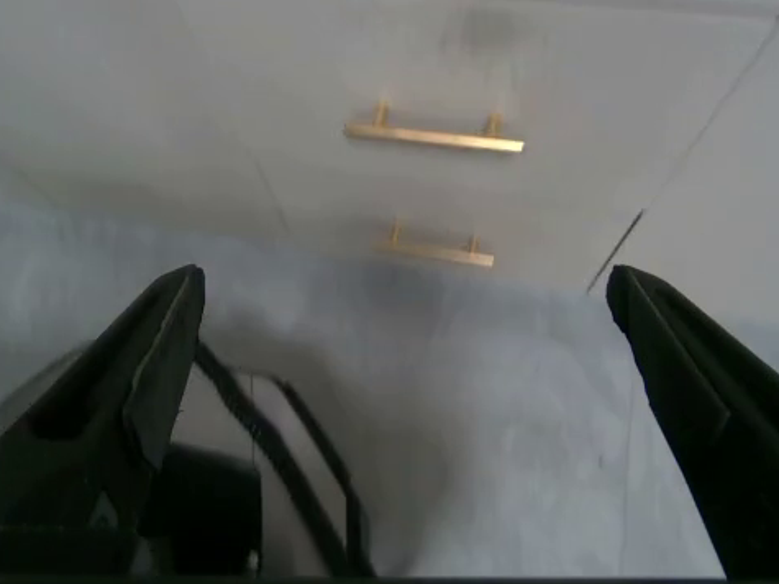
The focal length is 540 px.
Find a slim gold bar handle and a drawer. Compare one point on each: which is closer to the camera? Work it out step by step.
Slim gold bar handle: pixel (374, 130), depth ≈ 41.6 cm
Drawer: pixel (604, 79), depth ≈ 33.2 cm
Comparison: 33.2 < 41.6
Closer: drawer
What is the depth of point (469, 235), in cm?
54.2
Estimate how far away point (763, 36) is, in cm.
28.4
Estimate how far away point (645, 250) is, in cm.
49.6
